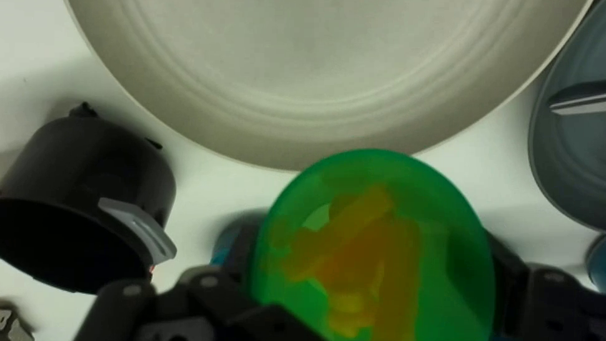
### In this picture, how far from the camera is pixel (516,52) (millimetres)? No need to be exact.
approximately 253 millimetres

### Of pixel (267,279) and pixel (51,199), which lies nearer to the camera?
pixel (267,279)

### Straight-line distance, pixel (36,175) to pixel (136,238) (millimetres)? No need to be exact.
approximately 65 millimetres

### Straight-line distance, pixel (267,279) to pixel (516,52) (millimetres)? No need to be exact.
approximately 188 millimetres

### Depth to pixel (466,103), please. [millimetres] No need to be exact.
approximately 268 millimetres

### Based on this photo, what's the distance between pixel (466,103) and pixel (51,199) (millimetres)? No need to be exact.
approximately 234 millimetres

